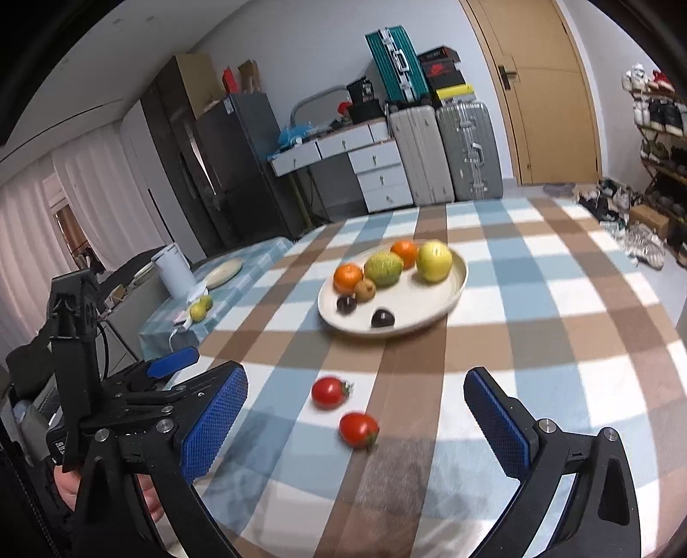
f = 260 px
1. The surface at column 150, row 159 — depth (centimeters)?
~207.2 cm
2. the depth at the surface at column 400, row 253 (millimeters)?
~366 mm
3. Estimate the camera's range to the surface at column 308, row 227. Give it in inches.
~91.6 in
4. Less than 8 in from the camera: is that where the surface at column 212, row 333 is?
No
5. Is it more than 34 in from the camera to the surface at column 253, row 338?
No
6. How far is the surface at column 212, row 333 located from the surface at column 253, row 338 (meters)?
~0.121 m
